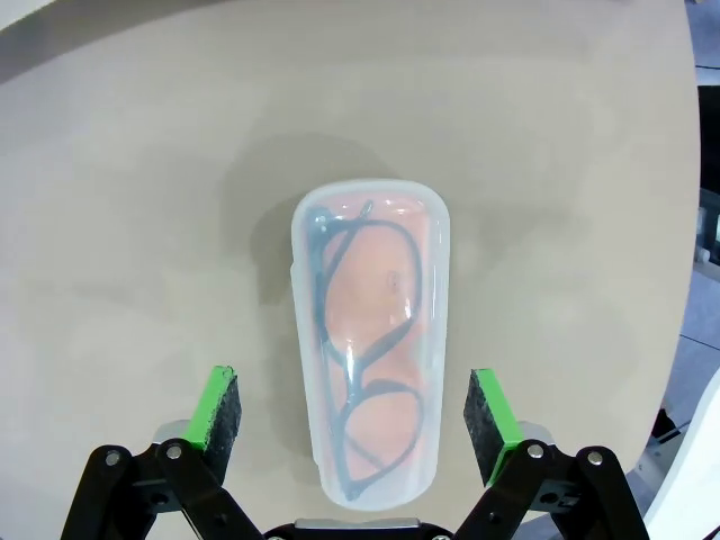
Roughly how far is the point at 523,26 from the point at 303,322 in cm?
17.4

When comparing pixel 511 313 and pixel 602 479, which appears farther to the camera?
pixel 511 313

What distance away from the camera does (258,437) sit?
20.3 cm

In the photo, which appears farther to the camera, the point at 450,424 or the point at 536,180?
the point at 450,424

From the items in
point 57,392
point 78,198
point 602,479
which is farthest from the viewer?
point 57,392

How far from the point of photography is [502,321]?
0.661 feet

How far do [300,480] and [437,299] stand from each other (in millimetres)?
133

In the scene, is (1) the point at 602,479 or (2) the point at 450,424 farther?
(2) the point at 450,424

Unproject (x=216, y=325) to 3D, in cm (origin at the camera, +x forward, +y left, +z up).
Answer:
(17.9, 6.6, -2.2)

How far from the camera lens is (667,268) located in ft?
0.694

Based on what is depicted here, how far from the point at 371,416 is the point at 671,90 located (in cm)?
25.7

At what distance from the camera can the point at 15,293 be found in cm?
15.7

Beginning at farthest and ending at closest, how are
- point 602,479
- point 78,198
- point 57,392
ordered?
point 57,392 > point 78,198 > point 602,479

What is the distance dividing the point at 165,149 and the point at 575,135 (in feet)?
0.624

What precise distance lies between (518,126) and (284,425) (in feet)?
0.619

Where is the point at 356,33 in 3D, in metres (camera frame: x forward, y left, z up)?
(0.147, 0.002, 0.101)

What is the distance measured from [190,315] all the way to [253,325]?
3.0cm

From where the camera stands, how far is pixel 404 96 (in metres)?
0.159

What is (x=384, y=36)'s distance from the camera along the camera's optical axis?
5.88 inches

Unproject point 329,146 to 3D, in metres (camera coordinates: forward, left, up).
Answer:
(0.162, 0.013, 0.054)

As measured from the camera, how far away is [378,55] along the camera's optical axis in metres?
0.152

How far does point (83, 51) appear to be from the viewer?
0.129 m

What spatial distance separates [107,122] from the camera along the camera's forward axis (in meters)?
0.142
